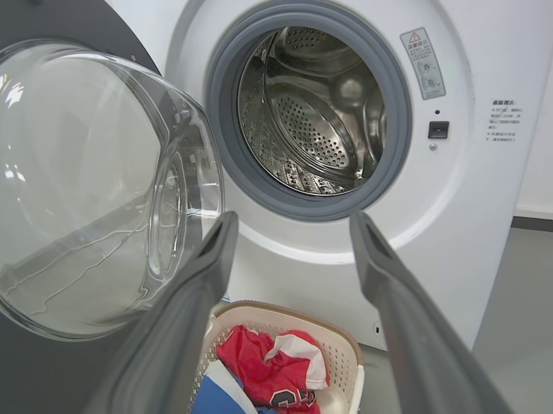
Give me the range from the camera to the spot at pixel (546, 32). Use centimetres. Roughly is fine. 25 centimetres.
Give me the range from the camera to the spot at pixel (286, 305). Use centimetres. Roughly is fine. 65 centimetres.
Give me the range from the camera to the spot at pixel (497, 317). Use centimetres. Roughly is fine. 63 centimetres.
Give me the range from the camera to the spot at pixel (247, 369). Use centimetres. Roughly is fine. 51 centimetres.
